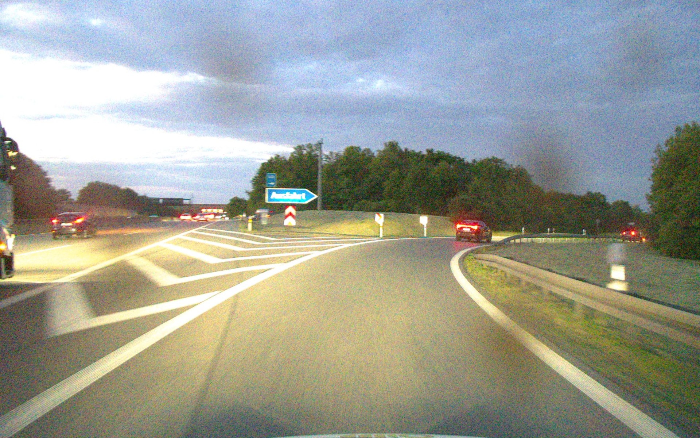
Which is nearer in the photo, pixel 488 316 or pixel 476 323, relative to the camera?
pixel 476 323

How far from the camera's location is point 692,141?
159ft

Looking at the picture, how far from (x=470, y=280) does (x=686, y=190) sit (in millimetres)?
44054

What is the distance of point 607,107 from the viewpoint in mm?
7395

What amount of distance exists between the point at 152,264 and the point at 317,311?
8.53 meters

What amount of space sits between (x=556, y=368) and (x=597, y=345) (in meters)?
1.58

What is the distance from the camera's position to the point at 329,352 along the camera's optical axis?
6.49 meters

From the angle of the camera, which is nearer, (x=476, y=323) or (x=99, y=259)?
(x=476, y=323)

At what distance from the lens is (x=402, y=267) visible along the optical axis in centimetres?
1766

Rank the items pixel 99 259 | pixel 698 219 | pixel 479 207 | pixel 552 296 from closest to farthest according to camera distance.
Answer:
1. pixel 552 296
2. pixel 99 259
3. pixel 698 219
4. pixel 479 207

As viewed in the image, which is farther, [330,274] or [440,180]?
[440,180]

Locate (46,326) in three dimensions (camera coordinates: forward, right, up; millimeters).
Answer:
(7646, -4016, -1377)

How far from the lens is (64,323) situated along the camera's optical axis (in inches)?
309

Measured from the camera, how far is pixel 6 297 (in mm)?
9968

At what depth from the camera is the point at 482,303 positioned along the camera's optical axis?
10712mm

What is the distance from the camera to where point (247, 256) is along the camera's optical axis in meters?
18.8

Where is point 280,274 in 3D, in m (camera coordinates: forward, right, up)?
(13.86, -1.77, -1.32)

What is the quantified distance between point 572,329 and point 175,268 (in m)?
10.1

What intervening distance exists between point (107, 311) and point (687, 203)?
51455mm

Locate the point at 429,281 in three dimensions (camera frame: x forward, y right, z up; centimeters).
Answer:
(1422, 178, -153)

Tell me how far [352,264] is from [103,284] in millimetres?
7646

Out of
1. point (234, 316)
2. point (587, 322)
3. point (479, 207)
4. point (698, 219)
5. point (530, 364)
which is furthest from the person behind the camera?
point (479, 207)

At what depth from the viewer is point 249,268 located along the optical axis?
1474 centimetres
